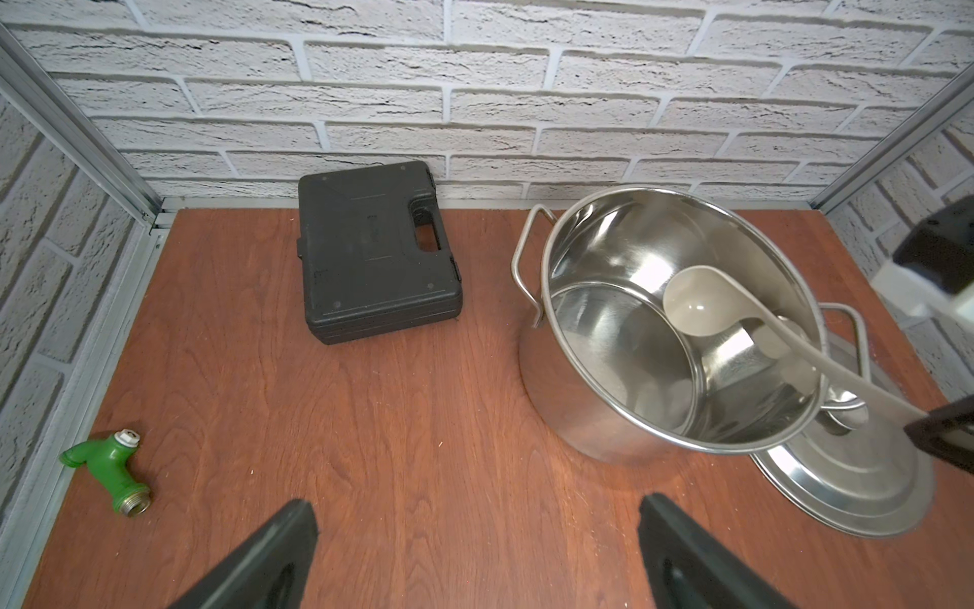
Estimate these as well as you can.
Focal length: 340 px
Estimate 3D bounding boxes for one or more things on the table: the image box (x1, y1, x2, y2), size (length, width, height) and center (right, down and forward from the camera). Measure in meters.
green hose nozzle: [59, 429, 151, 517], [0.100, 0.054, 0.029], [-0.379, 0.156, 0.343] m
black plastic case: [298, 161, 462, 345], [0.227, 0.184, 0.066], [-0.147, -0.067, 0.471] m

